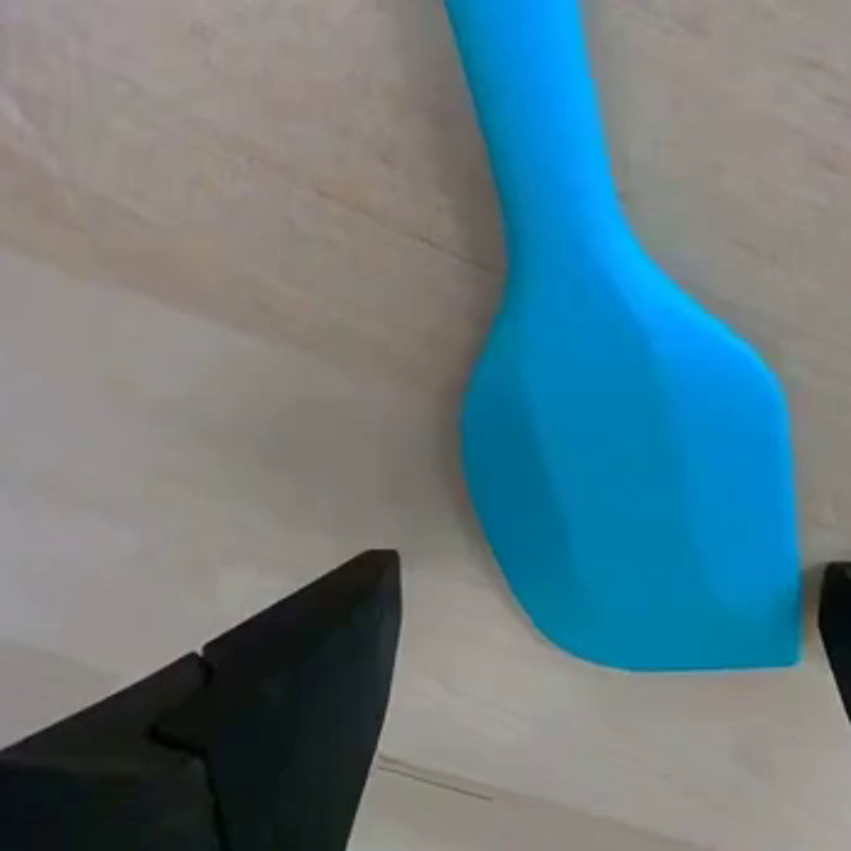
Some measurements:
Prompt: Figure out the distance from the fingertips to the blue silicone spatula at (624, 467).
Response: 2.2 centimetres

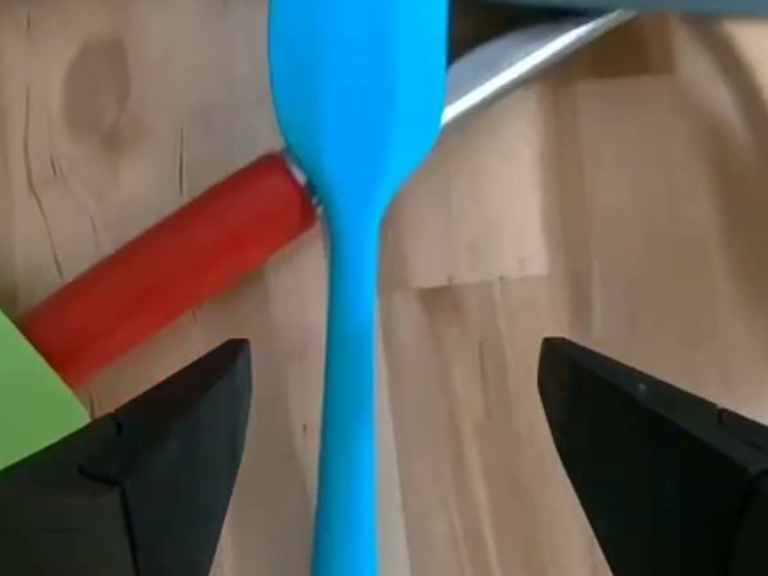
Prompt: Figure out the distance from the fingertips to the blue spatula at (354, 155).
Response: 4.5 centimetres

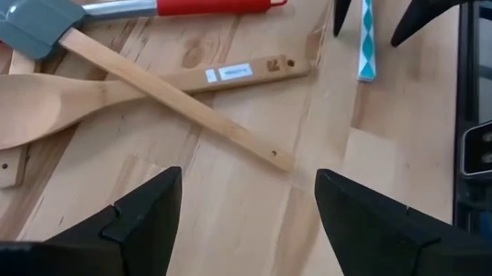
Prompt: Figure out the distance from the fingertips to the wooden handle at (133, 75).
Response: 16.9 centimetres

